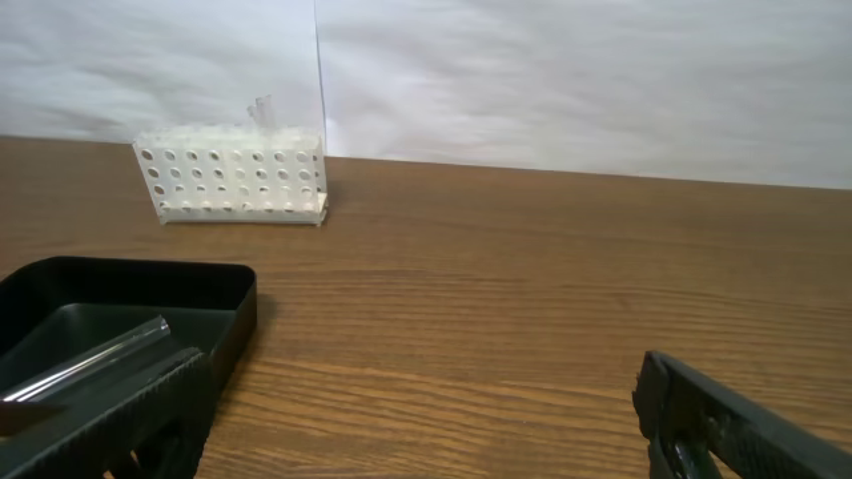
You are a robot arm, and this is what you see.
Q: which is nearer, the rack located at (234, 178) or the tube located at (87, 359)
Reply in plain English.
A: Of the two, the rack located at (234, 178) and the tube located at (87, 359), the one nearest the camera is the tube.
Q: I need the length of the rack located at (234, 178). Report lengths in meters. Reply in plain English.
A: The maximum extent of the rack located at (234, 178) is roughly 0.193 m.
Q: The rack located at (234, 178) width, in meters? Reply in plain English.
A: The rack located at (234, 178) measures 0.103 m across.
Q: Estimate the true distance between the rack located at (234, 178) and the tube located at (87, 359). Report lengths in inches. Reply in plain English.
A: The tube located at (87, 359) lies at a distance from the rack located at (234, 178) of about 8.5 in.
